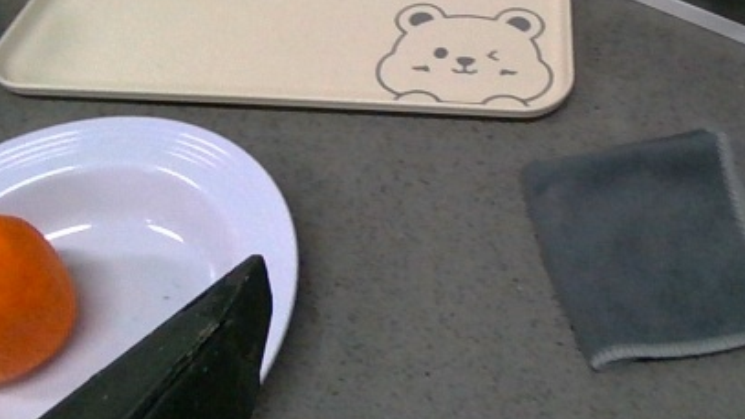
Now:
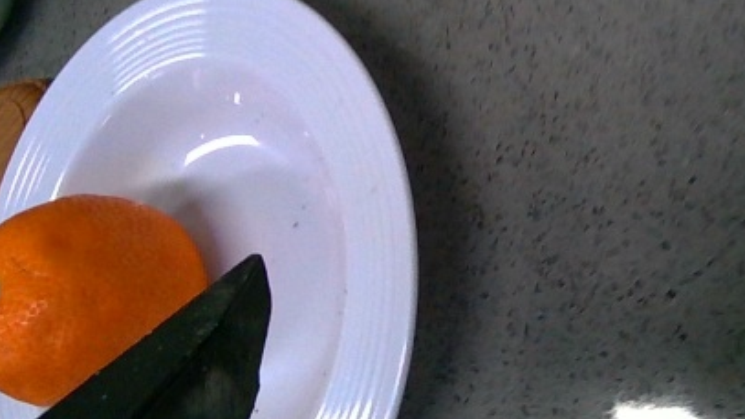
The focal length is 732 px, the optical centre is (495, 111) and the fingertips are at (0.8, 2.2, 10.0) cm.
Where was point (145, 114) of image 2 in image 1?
[62, 193]
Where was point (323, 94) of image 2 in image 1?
[244, 207]
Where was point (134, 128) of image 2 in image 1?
[45, 201]
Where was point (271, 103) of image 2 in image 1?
[185, 210]
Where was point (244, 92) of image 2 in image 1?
[163, 198]
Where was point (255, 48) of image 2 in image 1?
[195, 170]
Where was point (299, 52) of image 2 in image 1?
[232, 179]
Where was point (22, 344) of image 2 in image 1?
out of view
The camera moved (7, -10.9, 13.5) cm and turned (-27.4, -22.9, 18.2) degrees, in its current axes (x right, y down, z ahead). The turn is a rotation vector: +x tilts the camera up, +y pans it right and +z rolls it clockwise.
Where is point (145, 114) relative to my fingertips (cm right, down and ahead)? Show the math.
In image 1: (62, 193)
Lens distortion: small
Without the rotation = (62, 193) rotated by (27.4, 22.9, -18.2) degrees = (377, -78)
Disparity in x = 377 - 145 = 232 px
Pixels from centre = 377 - 495 = -118 px
Depth = (focal length * move right - pixels from centre * move ahead) / disparity = (732 * 7 - (-118) * 13.5) / 232 = (5124 - (-1593)) / 232 = 6717 / 232 = 29.0 cm
Right of the camera = (x - centre x) * depth / focal length = (145 - 495) * 29.0 / 732 = -13.9 cm
Down from the camera = (y - centre y) * depth / focal length = (114 - 111) * 29.0 / 732 = 0.1 cm
Offset = (right, down, depth) - fingertips = (-13.9, 0.1, 29.0) - (0.8, 2.2, 10.0) = (-14.7, -2.1, 19.0) cm
If I closed now, would that point be between the fingertips? no
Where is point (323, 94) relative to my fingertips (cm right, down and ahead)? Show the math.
In image 1: (244, 207)
Lens distortion: small
Without the rotation = (244, 207) rotated by (27.4, 22.9, -18.2) degrees = (528, -121)
Disparity in y = -121 - 94 = -215 px
Pixels from centre = -121 - 111 = -232 px
Depth = (focal length * move down - pixels from centre * move ahead) / disparity = (732 * (-10.9) - (-232) * 13.5) / (-215) = (-7978.8 - (-3132)) / (-215) = -4846.8 / (-215) = 22.5 cm
Right of the camera = (x - centre x) * depth / focal length = (323 - 495) * 22.5 / 732 = -5.3 cm
Down from the camera = (y - centre y) * depth / focal length = (94 - 111) * 22.5 / 732 = -0.5 cm
Offset = (right, down, depth) - fingertips = (-5.3, -0.5, 22.5) - (0.8, 2.2, 10.0) = (-6.1, -2.7, 12.5) cm
If I closed now, would that point be between the fingertips? no
